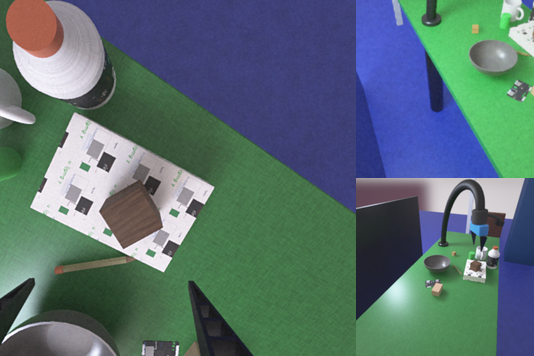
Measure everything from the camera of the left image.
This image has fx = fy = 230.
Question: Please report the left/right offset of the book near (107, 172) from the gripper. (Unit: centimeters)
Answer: left: 2.6

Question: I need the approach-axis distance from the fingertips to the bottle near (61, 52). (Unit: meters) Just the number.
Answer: 0.057

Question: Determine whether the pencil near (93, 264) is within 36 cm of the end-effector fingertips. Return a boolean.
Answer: true

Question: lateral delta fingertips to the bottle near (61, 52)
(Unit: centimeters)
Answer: left: 3.8

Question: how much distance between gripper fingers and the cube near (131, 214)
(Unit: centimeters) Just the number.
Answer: 9.3

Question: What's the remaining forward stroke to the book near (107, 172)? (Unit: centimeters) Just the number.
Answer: 14.0

